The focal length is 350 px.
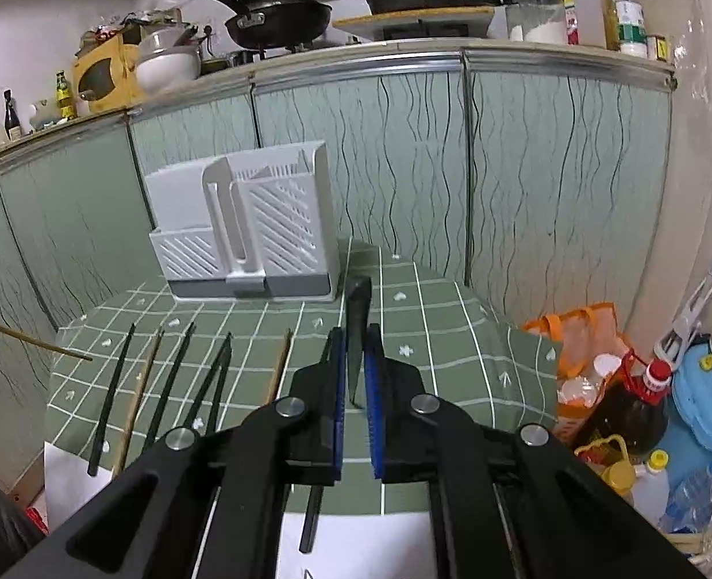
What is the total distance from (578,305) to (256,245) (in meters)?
0.700

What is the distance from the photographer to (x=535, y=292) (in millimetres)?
713

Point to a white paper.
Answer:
(355, 570)

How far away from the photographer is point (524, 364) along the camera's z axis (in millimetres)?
351

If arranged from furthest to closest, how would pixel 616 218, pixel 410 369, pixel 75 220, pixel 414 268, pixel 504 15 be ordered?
1. pixel 504 15
2. pixel 75 220
3. pixel 616 218
4. pixel 414 268
5. pixel 410 369

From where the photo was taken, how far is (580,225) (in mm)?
603

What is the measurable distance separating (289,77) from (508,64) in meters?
0.434

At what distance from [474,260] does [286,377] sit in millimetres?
515

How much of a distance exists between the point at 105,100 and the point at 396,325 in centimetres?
131.7

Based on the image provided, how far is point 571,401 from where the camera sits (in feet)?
1.552

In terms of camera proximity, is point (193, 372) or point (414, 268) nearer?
point (193, 372)

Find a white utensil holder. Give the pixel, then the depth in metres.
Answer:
[245, 225], 0.396 metres

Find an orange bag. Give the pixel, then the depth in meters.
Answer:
[578,340], 0.606 meters

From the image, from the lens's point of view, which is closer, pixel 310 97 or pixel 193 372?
pixel 193 372

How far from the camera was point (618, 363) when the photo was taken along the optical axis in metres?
0.533

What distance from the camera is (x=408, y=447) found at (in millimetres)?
75

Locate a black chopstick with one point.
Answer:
(356,322)

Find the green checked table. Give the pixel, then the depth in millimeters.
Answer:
(441, 346), 357 millimeters

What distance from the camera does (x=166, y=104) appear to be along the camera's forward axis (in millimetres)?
722

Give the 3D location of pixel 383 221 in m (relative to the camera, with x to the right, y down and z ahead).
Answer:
(0.059, -0.144, 0.744)

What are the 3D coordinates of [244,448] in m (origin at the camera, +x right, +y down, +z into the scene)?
(-0.024, 0.035, 0.068)

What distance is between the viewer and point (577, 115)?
49.3 centimetres
